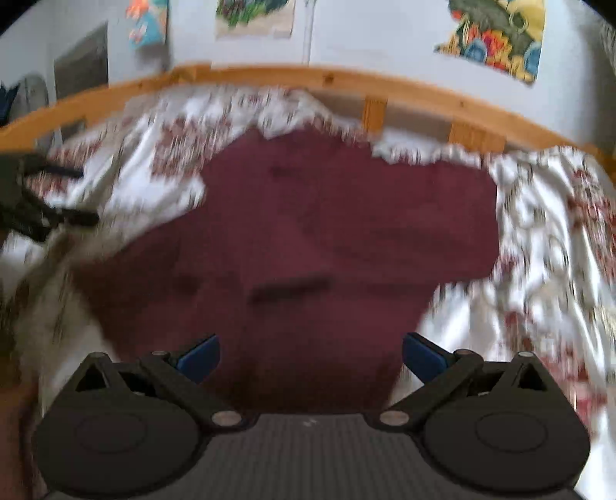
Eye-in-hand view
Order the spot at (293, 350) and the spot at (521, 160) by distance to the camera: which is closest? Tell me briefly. The spot at (293, 350) is closer to the camera.
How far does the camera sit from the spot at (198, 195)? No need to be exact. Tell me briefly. About 42 cm from the camera.
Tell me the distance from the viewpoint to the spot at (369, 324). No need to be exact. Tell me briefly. About 26 cm.
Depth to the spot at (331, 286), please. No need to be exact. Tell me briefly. Its depth is about 30 cm.
